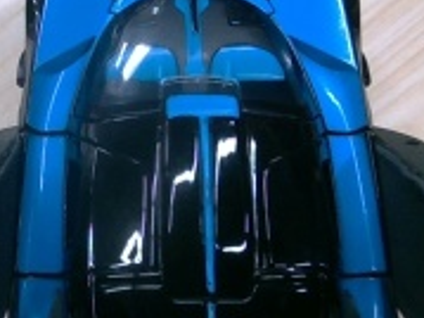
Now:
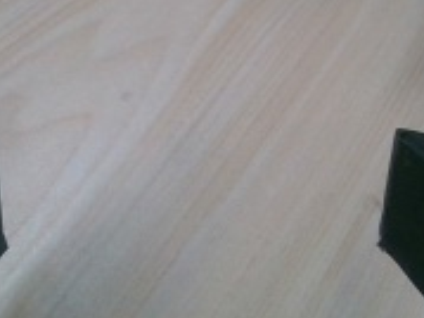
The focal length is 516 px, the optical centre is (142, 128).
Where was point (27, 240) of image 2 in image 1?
out of view
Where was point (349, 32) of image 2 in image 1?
out of view
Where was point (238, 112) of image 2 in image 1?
out of view
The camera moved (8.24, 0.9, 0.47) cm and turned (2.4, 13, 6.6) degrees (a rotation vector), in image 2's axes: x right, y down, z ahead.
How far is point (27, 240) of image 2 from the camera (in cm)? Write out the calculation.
In image 1: out of view, so can't triangulate
Depth ≈ 13.9 cm
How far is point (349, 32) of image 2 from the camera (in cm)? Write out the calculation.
In image 1: out of view, so can't triangulate
Depth ≈ 19.8 cm
